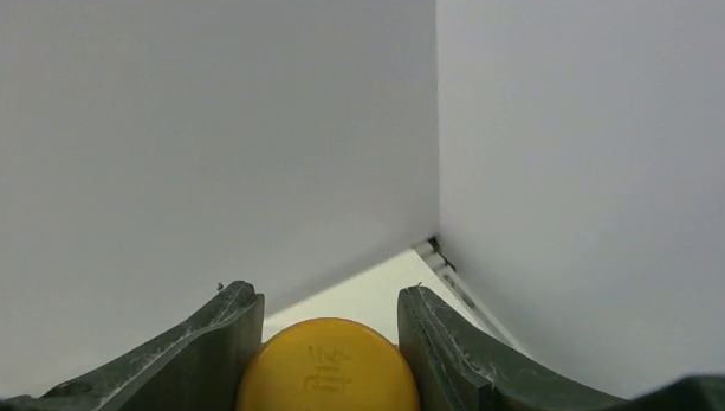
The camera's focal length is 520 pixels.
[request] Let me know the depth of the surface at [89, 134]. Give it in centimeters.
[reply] roughly 45.9 cm
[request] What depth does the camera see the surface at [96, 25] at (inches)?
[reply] roughly 16.4 in
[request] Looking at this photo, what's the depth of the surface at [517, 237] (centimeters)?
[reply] roughly 59.4 cm
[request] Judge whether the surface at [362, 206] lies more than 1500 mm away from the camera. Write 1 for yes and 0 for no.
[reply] 0
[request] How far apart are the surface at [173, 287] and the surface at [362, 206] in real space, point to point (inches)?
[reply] roughly 10.1 in
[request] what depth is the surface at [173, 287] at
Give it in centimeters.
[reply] roughly 59.8 cm
